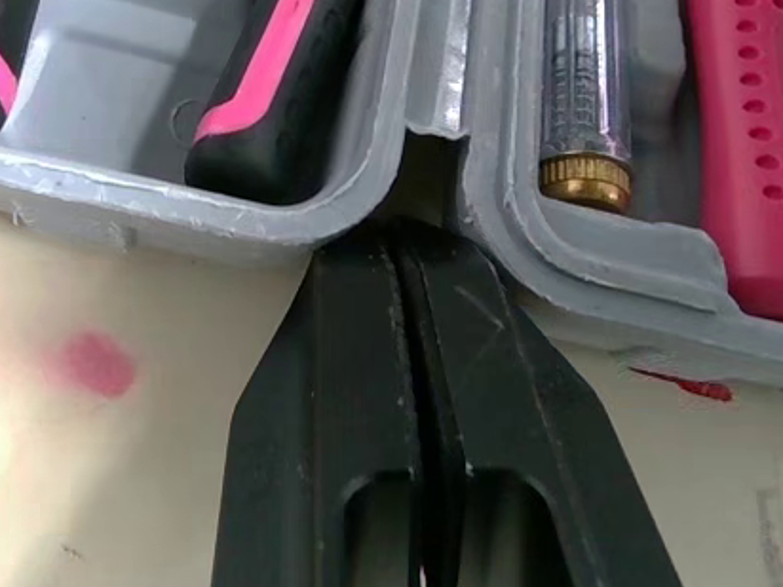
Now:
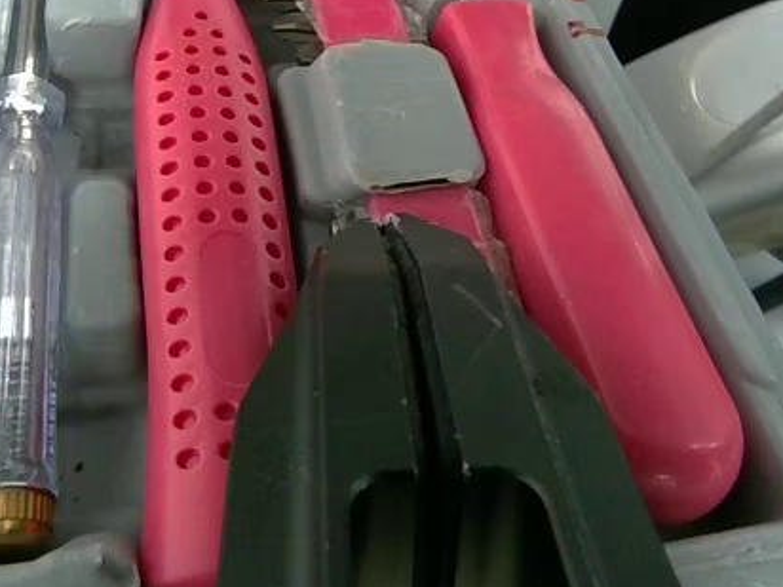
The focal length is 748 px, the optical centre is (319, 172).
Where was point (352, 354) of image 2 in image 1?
on the gripper
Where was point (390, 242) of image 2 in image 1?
on the gripper
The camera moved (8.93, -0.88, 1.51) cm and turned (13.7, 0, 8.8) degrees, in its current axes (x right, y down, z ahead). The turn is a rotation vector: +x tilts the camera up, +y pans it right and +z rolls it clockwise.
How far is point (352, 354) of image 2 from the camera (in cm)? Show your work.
In image 1: it moves with the camera, so can't triangulate
Depth ≈ 6.5 cm
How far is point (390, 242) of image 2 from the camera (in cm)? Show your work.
In image 1: it moves with the camera, so can't triangulate
Depth ≈ 8.9 cm
